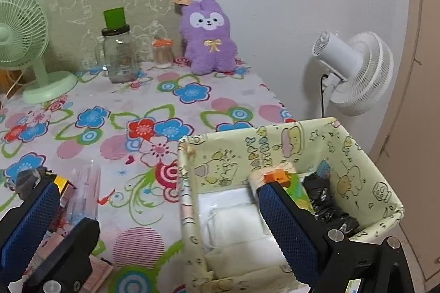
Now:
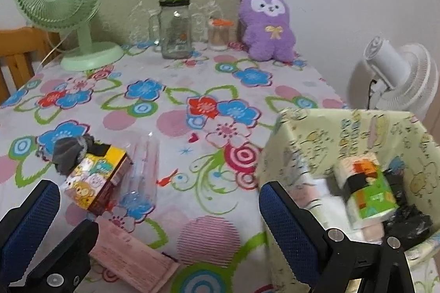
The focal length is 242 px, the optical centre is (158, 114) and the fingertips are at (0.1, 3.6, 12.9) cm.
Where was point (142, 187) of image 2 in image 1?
[84, 207]
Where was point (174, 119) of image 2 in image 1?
[115, 144]
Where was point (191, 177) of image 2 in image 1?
[126, 194]
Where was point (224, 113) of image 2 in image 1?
[159, 133]
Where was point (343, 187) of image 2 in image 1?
[255, 196]
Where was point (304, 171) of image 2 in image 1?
[183, 194]
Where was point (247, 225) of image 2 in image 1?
[170, 233]
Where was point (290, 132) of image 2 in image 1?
[183, 158]
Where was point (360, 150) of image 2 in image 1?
[275, 161]
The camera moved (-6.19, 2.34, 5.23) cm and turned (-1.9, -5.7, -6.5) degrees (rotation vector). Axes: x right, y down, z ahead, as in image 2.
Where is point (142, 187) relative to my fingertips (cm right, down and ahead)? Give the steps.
Same point in image 1: (84, 207)
Lens distortion: too large to triangulate
Depth ~ 23.6 cm
Right of the camera ~ -1.6 cm
Down from the camera ~ 7.3 cm
Offset = (right, down, depth) - fingertips = (-1.6, 7.3, 23.6) - (0.1, 3.6, 12.9) = (-1.7, 3.7, 10.7) cm
Between the fingers? no
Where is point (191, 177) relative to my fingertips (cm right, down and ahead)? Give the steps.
Same point in image 1: (126, 194)
Lens distortion: too large to triangulate
Depth ~ 26.7 cm
Right of the camera ~ 3.7 cm
Down from the camera ~ 7.1 cm
Offset = (right, down, depth) - fingertips = (3.7, 7.1, 26.7) - (0.1, 3.6, 12.9) = (3.6, 3.5, 13.8) cm
Between the fingers? no
